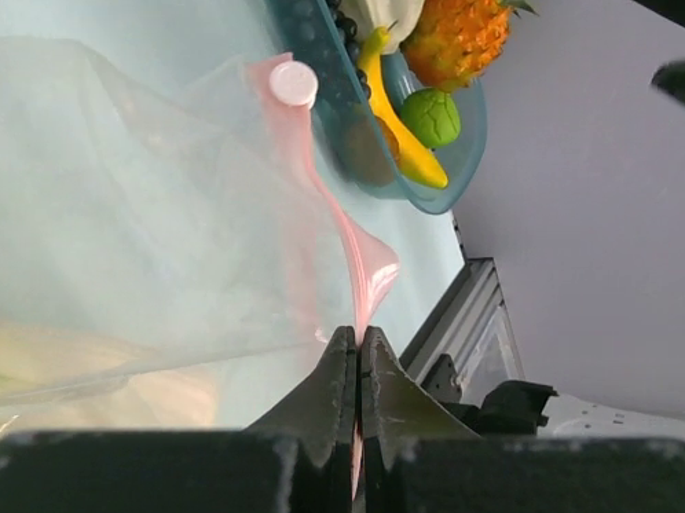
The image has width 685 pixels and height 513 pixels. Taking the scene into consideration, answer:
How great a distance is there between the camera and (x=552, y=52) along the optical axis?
2.095ft

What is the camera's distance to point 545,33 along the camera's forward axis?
632 millimetres

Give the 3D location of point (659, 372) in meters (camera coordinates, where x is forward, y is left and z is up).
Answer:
(0.768, -0.471, -0.171)

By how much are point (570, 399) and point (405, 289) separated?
20.9 cm

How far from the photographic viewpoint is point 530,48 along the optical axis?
0.648m

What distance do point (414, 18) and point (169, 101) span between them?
252 mm

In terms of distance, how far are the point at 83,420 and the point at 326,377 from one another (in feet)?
0.883

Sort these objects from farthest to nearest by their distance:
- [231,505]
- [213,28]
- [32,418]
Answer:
[213,28]
[32,418]
[231,505]

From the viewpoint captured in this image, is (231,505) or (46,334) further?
(46,334)

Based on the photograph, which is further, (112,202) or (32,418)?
(112,202)

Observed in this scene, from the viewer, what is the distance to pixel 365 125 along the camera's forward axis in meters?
0.464

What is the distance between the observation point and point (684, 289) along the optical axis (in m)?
0.692

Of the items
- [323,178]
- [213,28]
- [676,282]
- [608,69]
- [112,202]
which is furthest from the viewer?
[676,282]

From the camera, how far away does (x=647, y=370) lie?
0.776 m

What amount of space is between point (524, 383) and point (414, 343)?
0.454 feet

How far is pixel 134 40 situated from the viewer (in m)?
0.362

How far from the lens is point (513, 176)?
2.425ft

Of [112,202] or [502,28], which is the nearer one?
[112,202]

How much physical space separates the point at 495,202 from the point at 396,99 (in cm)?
24.3

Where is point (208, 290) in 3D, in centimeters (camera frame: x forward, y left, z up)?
(39.2, 9.7, -2.5)

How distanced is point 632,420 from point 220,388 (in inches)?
14.38

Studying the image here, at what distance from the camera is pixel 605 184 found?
0.682m

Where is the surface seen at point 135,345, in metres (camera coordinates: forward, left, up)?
(0.351, 0.134, -0.058)
